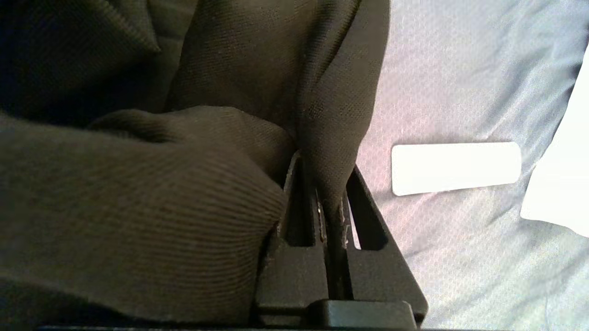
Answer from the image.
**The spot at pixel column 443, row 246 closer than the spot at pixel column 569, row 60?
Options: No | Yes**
Yes

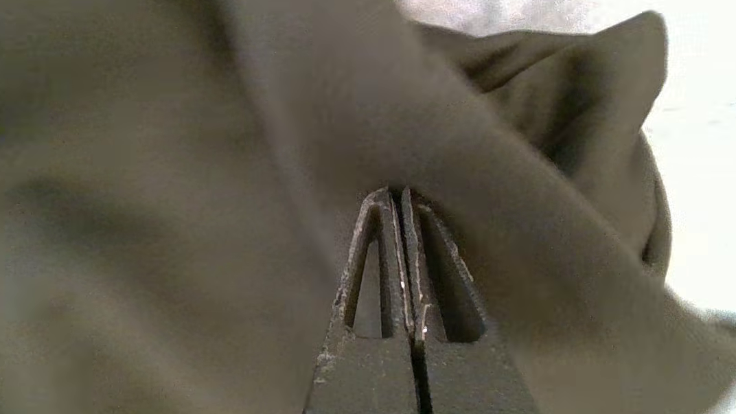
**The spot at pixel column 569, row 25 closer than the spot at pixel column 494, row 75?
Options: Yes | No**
No

